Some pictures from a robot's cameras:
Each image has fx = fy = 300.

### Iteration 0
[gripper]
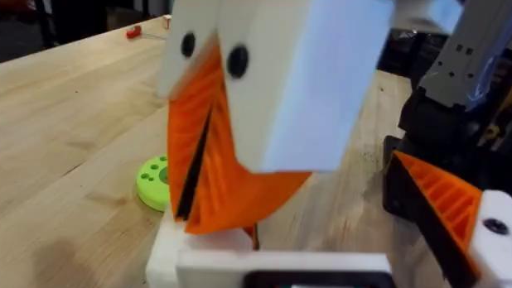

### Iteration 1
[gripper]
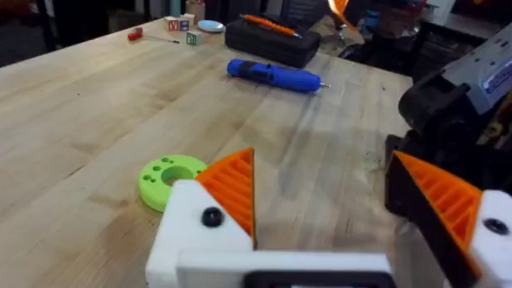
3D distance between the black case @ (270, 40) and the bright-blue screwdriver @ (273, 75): 0.167 m
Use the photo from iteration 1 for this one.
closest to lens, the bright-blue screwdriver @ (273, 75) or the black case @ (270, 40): the bright-blue screwdriver
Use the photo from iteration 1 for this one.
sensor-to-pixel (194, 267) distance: 0.115 m
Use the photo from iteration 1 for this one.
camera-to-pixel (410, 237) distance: 0.380 m
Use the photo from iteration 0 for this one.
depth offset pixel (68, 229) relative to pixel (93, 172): -0.069 m
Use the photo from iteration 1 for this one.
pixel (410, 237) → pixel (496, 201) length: 0.285 m
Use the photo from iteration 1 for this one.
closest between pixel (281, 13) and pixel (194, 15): pixel (194, 15)
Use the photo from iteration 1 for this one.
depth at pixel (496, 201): 0.127 m
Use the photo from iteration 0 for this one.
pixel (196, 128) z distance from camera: 0.147 m
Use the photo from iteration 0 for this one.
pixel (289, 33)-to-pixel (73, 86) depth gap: 0.441 m
